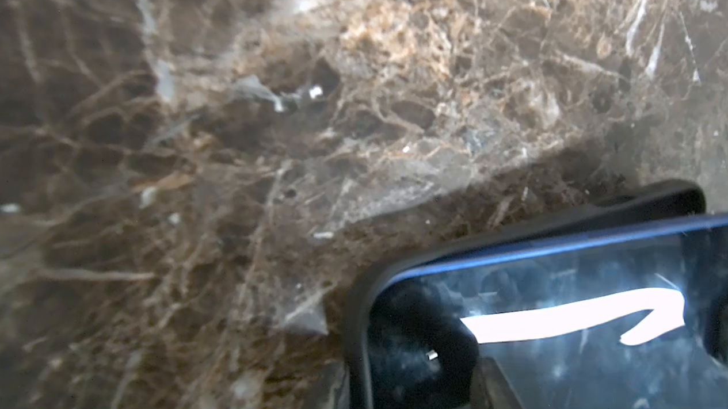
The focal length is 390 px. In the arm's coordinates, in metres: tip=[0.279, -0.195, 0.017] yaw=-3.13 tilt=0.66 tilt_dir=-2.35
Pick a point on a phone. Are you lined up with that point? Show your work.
Phone: pixel (609, 343)
Spot straight below the gripper: (405, 386)
Gap right in the image: about 0.057 m
Gap up in the image: about 0.002 m
Image right, in the arm's axes = (cos(yaw), sin(yaw)) = (cos(-3.13), sin(-3.13)) = (-1.000, -0.012)
Image up, in the arm's axes = (-sin(yaw), cos(yaw)) = (0.012, -1.000)
Move = gap right * image right + gap up * image up = 0.057 * (-1.000, -0.012) + 0.002 * (0.012, -1.000) = (-0.057, -0.003) m
New position = tip + move = (0.279, -0.195) + (-0.057, -0.003) = (0.222, -0.198) m
Distance to move = sqrt((-0.057)^2 + (-0.003)^2) = 0.057 m
Lined up (within 0.02 m)? 0.057 >= 0.02, so no
